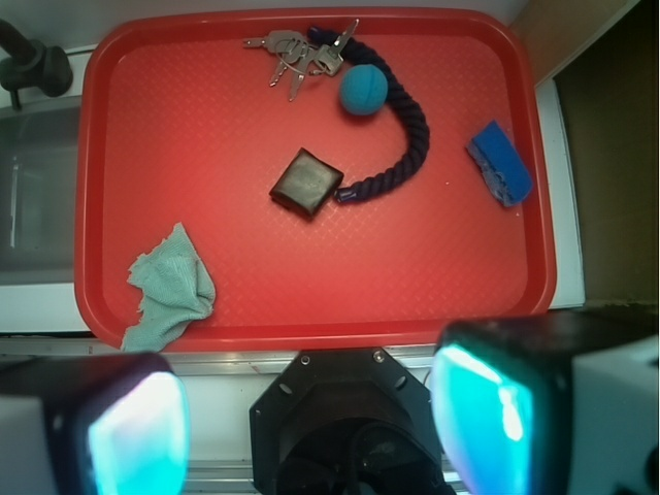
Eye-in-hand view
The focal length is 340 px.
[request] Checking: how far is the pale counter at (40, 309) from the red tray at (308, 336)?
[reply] 25.0 cm
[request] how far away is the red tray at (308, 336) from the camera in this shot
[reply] 27.8 cm
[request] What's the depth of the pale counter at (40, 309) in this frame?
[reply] 29.7 cm
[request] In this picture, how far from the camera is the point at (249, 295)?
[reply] 29.6 cm
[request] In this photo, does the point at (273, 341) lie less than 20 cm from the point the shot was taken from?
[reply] no
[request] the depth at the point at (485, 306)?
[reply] 29.5 cm
